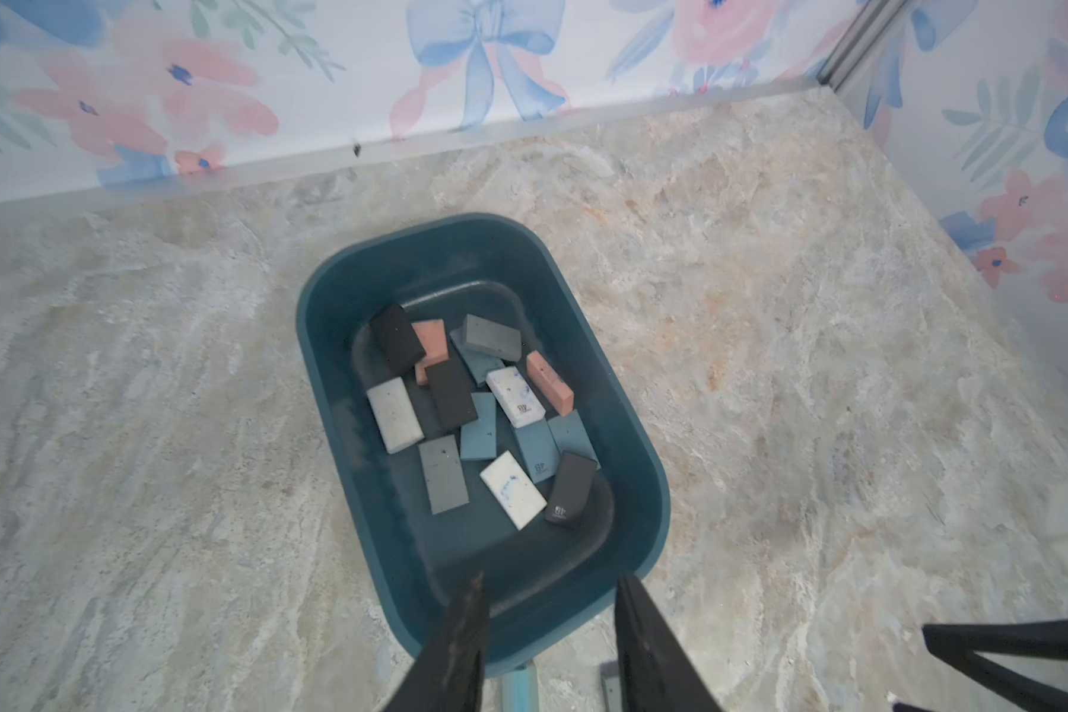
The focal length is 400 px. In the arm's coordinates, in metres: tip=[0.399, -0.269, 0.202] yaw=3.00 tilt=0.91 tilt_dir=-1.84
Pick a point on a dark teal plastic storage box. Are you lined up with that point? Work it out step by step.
Dark teal plastic storage box: pixel (328, 310)
Going straight down, the gripper lands at: (508, 567)
Offset right in the image ≈ -0.124 m
Offset up in the image ≈ 0.143 m
Image right, in the arm's axes = (cos(yaw), sin(yaw)) = (cos(3.00), sin(3.00)) = (-0.990, 0.141)
Image up, in the arm's axes = (-sin(yaw), cos(yaw)) = (-0.141, -0.990)
Move = offset right × image right + offset up × image up = -0.124 × (-0.990, 0.141) + 0.143 × (-0.141, -0.990) = (0.103, -0.159) m
Target = tip + move = (0.399, -0.269) + (0.103, -0.159) = (0.502, -0.428) m
Distance to move = √(0.103² + (-0.159)²) = 0.189 m
Lined up (within 0.02 m)? 0.189 ≥ 0.02, so no
